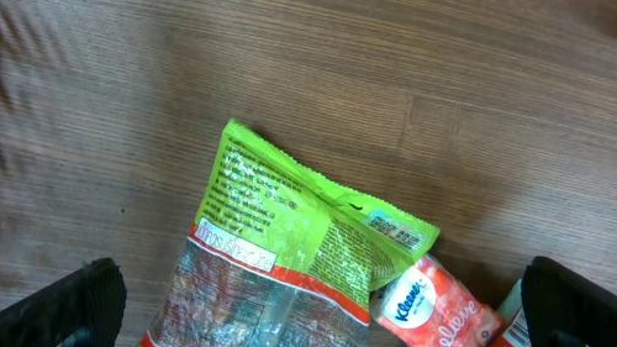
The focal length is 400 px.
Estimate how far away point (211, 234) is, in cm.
22.6
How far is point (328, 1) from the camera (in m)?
0.270
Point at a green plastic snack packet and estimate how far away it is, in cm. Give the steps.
Position in the image: (301, 242)
Edge pixels: (187, 240), (368, 313)
Span in the image = sqrt((368 - 187)^2 + (313 - 240)^2) = 195 px
Actual span: about 10.9 cm
Depth = focal length * actual span / span in the image = 400 * 10.9 / 195 = 22.4 cm
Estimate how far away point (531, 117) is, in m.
0.290
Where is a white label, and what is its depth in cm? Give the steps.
Position in the image: (407, 305)
Edge pixels: (394, 324), (428, 278)
Span in the image = sqrt((428 - 394)^2 + (324 - 278)^2) = 57 px
Actual span: about 3.4 cm
Depth = focal length * actual span / span in the image = 400 * 3.4 / 57 = 23.9 cm
